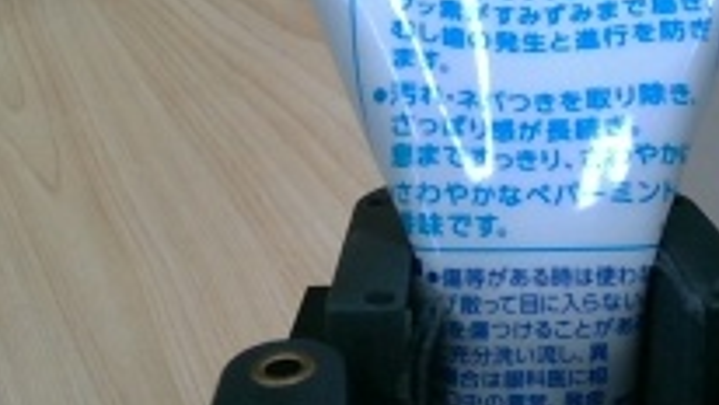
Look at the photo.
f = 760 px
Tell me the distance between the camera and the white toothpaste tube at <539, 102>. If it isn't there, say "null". 0.075 metres
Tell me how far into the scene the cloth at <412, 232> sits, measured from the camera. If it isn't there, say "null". null
